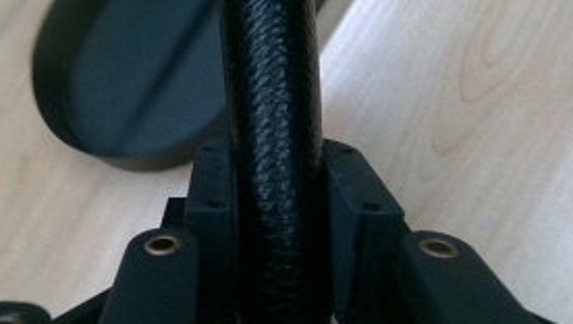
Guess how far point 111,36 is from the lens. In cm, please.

about 29.0 cm

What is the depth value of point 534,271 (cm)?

about 20.6 cm

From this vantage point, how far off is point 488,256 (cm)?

about 21.1 cm

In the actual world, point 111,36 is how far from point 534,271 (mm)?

about 271 mm

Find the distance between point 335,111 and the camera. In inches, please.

about 9.6 in

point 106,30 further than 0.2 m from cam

yep

